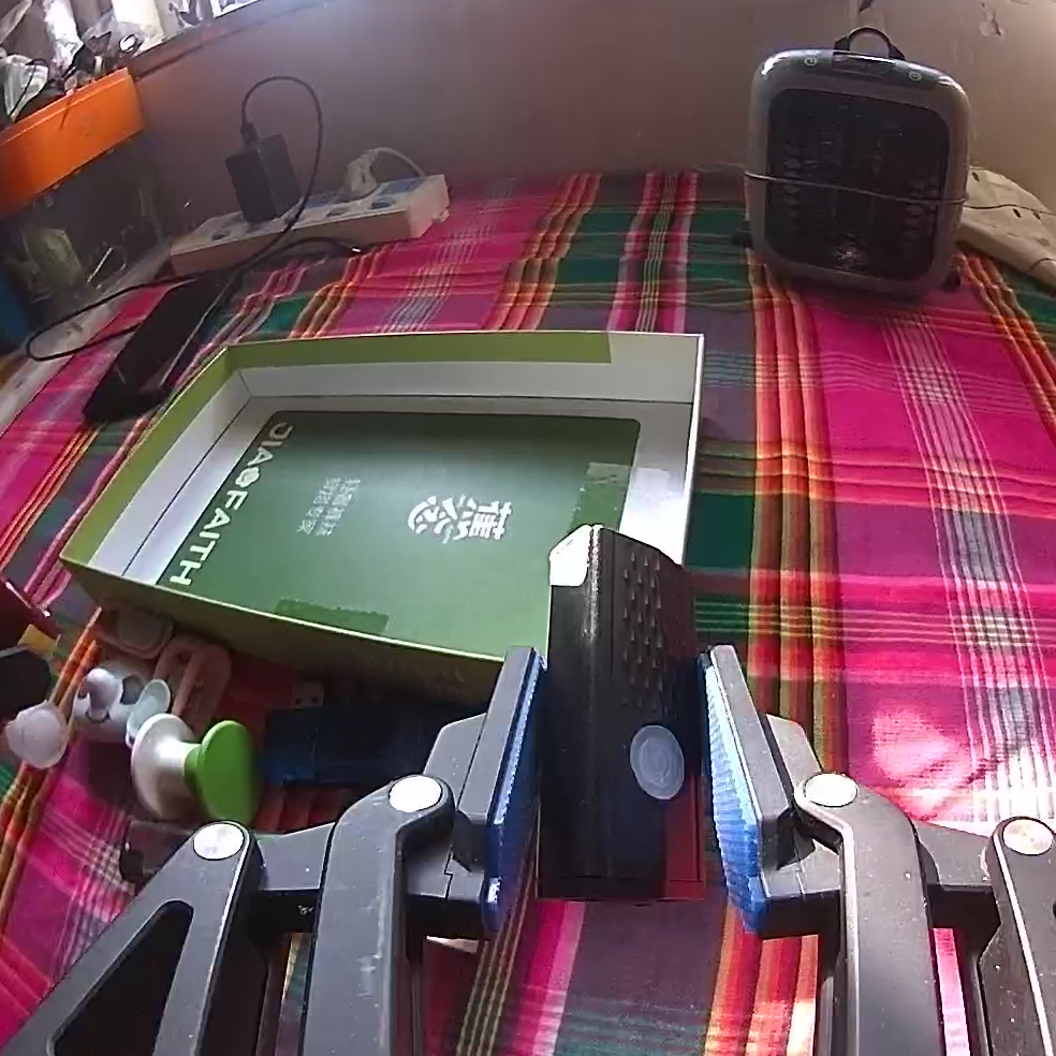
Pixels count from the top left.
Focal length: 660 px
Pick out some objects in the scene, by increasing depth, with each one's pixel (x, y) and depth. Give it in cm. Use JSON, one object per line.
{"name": "green cardboard box", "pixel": [389, 509], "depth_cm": 24.8}
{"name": "white power strip", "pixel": [397, 209], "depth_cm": 42.6}
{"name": "black power adapter", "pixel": [263, 179], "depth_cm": 43.0}

